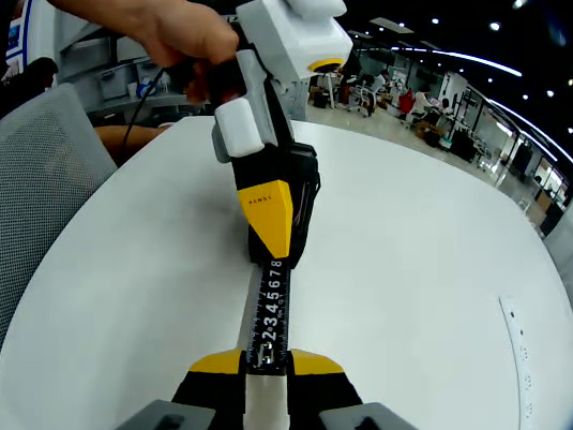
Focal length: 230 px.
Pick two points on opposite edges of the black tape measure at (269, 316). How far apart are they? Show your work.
Actual size ≈ 2.1 cm
Edges: (254, 316), (288, 317)
Size in the image = √((288 − 254)² + (317 − 316)²) = 34 px
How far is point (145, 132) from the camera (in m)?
0.69
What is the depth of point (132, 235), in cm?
20.3
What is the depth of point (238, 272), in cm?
18.5
